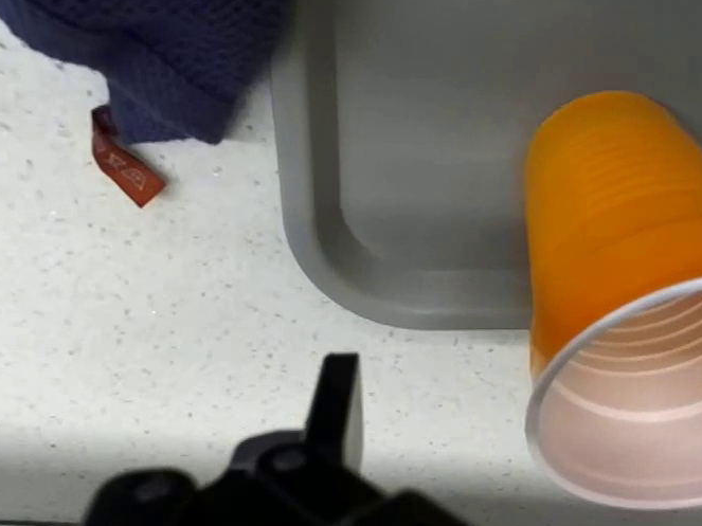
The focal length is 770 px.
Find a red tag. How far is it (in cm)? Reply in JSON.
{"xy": [127, 170], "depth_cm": 27.2}
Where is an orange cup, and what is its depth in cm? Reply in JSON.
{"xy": [678, 289], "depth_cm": 17.1}
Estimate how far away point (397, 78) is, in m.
0.26
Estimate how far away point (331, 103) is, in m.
0.26
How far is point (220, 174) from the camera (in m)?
0.28
